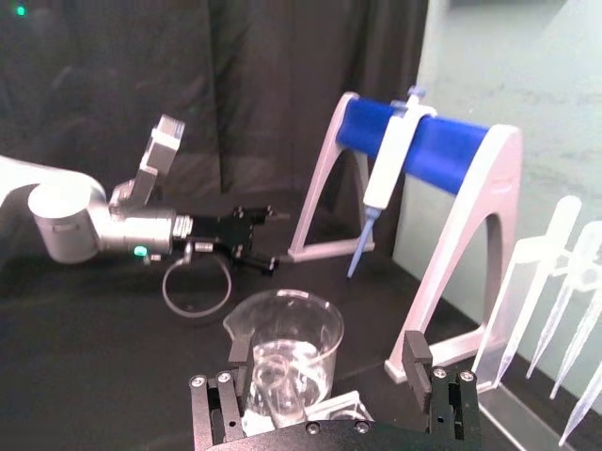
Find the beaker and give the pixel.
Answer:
(287,343)

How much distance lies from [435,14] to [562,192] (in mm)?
485

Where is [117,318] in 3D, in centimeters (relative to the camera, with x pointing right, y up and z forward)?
(-23.3, -11.8, 46.9)

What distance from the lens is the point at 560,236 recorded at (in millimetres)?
300

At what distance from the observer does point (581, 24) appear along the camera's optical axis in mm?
592

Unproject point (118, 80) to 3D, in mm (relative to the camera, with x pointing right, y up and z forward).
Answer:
(-354, 284, 714)

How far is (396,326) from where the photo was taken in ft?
1.642

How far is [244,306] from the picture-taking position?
325 millimetres

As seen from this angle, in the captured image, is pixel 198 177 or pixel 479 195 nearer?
pixel 479 195

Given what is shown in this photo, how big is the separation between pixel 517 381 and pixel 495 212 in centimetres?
20.5

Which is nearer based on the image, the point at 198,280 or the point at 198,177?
the point at 198,280

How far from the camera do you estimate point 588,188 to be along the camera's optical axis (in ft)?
2.039

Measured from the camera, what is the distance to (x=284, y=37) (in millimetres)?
803

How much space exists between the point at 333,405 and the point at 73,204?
1.120ft

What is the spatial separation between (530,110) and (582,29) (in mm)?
139

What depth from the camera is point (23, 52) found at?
25.38 inches

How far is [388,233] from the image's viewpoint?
1.060 m

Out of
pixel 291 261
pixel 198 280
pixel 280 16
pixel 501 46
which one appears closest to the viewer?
pixel 198 280
